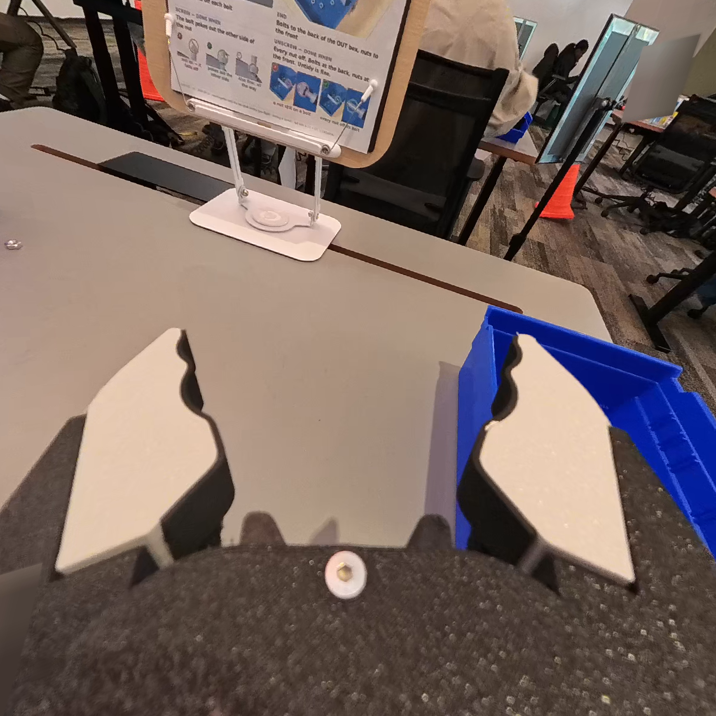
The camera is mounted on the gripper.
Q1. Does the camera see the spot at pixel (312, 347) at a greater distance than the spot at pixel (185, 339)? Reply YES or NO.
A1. YES

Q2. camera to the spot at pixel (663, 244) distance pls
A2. 324.5 cm

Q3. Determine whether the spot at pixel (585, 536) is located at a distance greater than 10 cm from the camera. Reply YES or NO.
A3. NO

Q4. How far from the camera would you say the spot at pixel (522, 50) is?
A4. 275.8 cm

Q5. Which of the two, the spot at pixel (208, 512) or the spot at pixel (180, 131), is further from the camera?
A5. the spot at pixel (180, 131)

